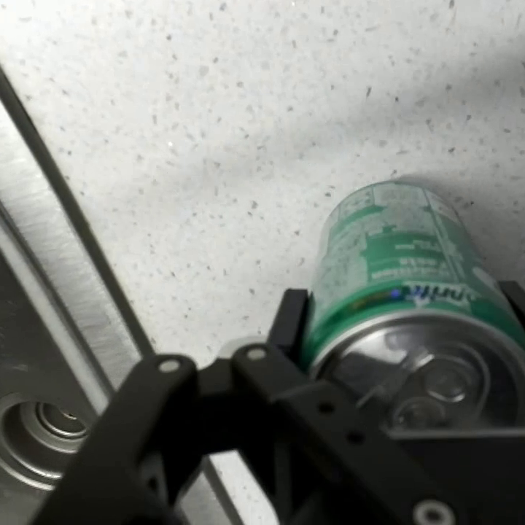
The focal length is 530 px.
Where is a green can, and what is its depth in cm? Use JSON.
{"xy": [417, 340], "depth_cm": 12.1}
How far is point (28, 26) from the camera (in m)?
0.200
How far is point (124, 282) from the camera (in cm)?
24.5
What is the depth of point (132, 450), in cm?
9.0
